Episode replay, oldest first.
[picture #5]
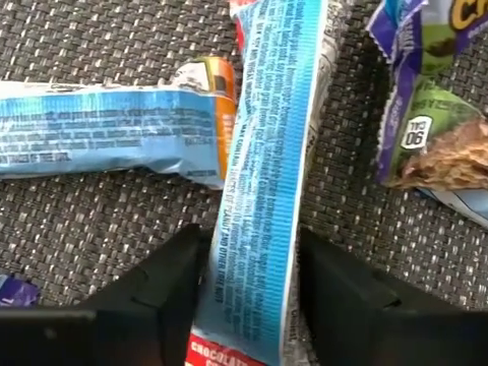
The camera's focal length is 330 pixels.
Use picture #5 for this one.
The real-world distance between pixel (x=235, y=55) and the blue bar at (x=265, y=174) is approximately 6 cm.
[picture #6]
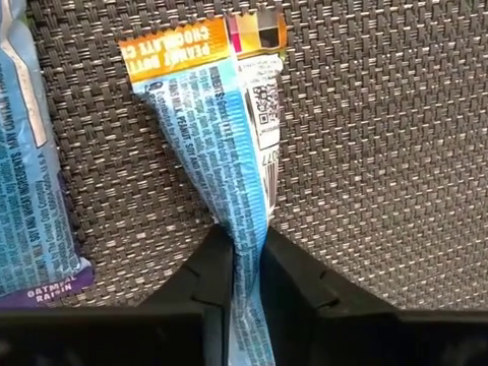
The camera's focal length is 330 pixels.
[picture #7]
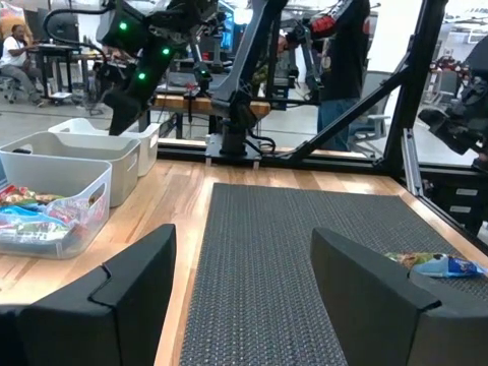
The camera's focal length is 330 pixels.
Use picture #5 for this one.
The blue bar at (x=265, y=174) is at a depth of 8 cm.
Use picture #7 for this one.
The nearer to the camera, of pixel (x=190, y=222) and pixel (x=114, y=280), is pixel (x=114, y=280).
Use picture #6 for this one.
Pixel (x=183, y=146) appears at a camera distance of 10 cm.
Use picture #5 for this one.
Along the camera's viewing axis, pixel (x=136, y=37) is 12 cm out.
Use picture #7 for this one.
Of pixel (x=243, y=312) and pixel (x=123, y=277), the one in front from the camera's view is pixel (x=123, y=277).
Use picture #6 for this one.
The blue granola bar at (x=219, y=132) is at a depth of 10 cm.
